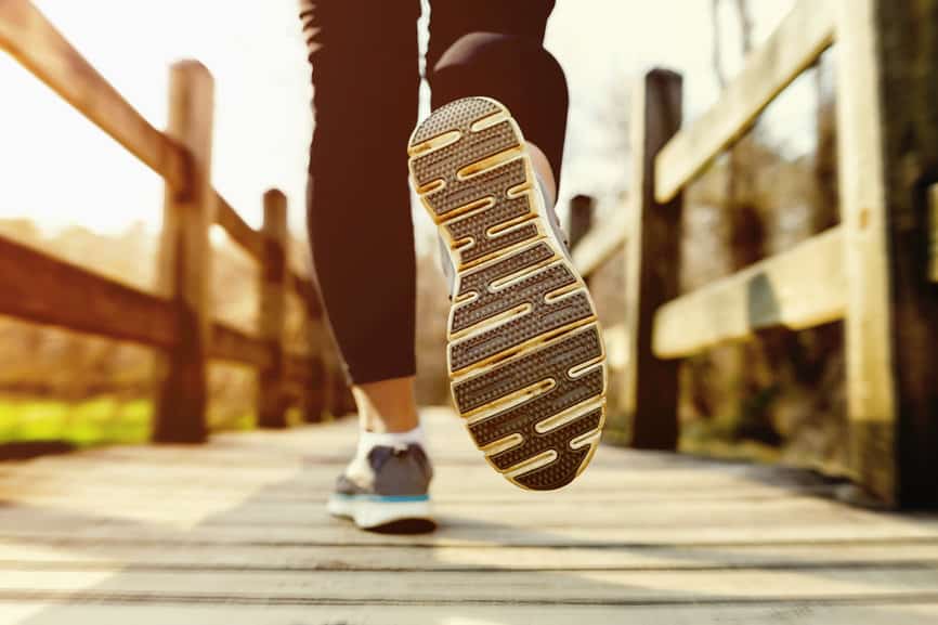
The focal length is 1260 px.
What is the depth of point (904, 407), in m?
1.171
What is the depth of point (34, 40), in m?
1.277
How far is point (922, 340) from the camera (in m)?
1.175
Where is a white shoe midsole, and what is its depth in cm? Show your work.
Pixel: (378, 509)
Endpoints: (326, 508), (430, 510)
Apparent span = √((430 − 326)² + (510 − 508)²) = 104 px
Actual span ≈ 8.8 cm
Distance = focal length × actual span ÷ apparent span = 1260 × 8.8 ÷ 104 = 106.6 cm
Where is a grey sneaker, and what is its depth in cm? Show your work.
Pixel: (509, 299)
Endpoints: (460, 101), (558, 487)
Apparent span = √((558 − 460)² + (487 − 101)²) = 398 px
Actual span ≈ 28.1 cm
Distance = focal length × actual span ÷ apparent span = 1260 × 28.1 ÷ 398 = 89.0 cm
